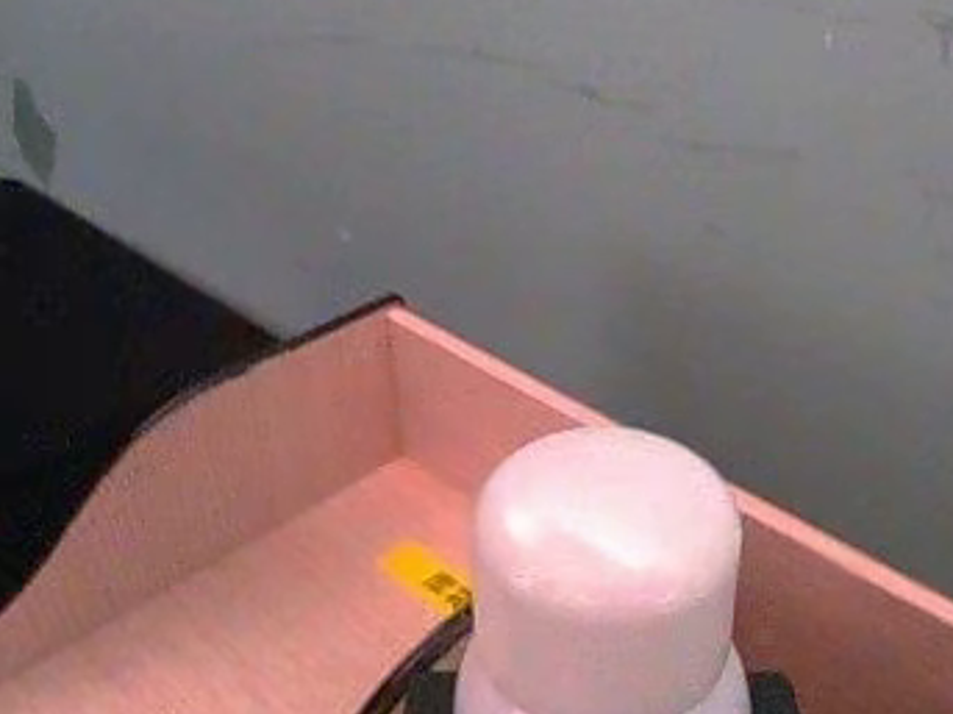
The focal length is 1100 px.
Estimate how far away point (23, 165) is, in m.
0.753
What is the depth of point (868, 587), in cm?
22.8
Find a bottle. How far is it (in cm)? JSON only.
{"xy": [601, 682], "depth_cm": 12.8}
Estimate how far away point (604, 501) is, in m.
0.130
